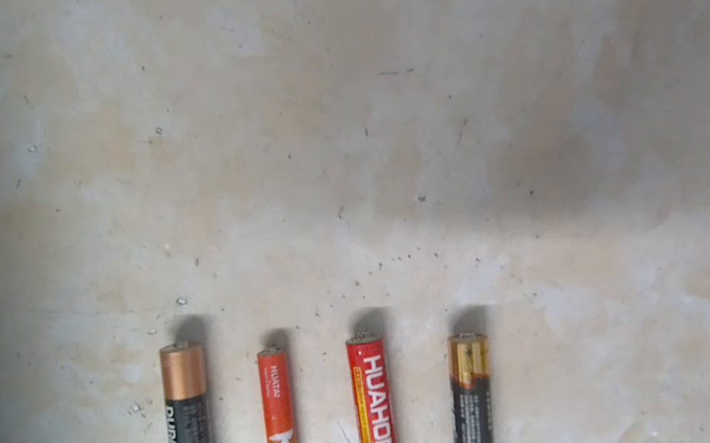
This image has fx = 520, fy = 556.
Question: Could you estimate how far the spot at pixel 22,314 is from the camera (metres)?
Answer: 0.184 metres.

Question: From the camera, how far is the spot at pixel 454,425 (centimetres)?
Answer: 17.5 centimetres.

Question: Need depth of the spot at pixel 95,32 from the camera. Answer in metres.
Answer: 0.186 metres.

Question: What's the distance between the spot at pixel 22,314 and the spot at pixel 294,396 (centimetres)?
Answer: 10.1 centimetres.

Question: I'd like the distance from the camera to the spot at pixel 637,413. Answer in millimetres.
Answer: 184 millimetres.

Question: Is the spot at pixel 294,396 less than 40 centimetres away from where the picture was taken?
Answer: Yes.

